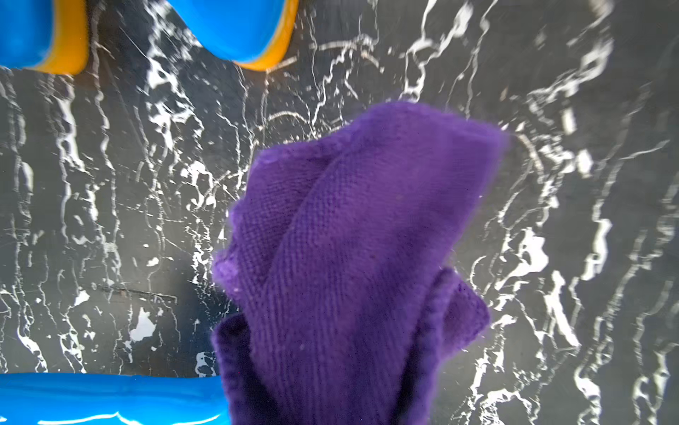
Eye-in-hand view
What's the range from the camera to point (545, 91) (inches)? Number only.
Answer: 7.5
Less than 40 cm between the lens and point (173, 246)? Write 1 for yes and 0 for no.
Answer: 1
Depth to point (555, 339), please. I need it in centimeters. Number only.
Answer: 22.5
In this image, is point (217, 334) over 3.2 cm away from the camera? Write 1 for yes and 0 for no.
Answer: 1
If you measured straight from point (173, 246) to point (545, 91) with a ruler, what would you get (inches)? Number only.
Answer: 13.9
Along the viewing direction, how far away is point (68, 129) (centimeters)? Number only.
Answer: 22.5
